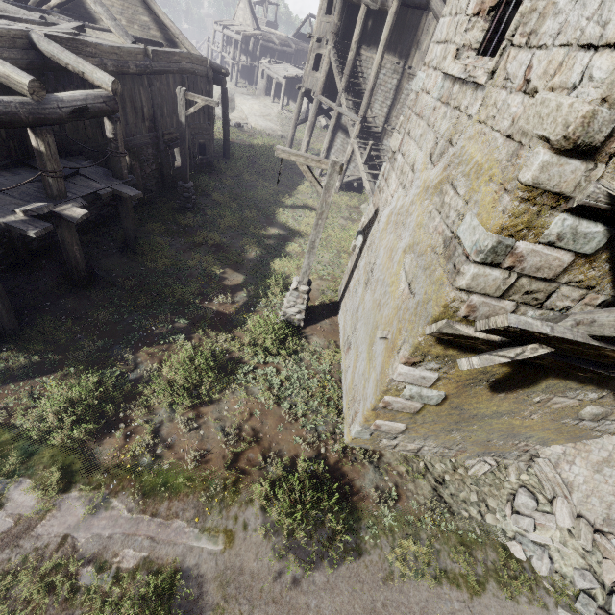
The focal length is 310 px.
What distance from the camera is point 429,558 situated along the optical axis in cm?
561

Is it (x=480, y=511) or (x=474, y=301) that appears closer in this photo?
(x=474, y=301)

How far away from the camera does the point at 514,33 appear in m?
3.82

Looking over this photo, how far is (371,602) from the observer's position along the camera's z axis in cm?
508

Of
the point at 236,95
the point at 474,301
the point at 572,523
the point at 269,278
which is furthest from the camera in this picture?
the point at 236,95

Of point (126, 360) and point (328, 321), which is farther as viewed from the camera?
point (328, 321)

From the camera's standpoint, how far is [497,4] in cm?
492

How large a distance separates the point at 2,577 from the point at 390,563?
20.2ft

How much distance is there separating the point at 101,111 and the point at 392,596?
12791 mm

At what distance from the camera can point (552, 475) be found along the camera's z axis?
21.5 ft

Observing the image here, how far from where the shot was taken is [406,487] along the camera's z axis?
6.66 metres

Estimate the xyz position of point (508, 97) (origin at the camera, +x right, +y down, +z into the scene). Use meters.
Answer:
(2.42, -2.53, 3.70)

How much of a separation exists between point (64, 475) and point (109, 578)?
2.04 m

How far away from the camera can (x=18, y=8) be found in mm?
11984

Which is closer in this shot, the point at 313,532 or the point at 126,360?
the point at 313,532

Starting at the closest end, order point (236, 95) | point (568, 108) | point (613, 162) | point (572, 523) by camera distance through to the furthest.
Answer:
1. point (568, 108)
2. point (613, 162)
3. point (572, 523)
4. point (236, 95)

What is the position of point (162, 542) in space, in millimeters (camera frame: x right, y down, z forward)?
(-2443, 3970, 5195)

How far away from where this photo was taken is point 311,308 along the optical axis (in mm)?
10727

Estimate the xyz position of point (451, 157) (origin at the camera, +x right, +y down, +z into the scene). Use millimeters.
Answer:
(2263, -2369, 4844)

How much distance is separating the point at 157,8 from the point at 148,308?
51.0ft

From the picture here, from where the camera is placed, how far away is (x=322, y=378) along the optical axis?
8461mm

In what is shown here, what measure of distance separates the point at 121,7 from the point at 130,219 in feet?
42.6

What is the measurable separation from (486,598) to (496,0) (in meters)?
9.89
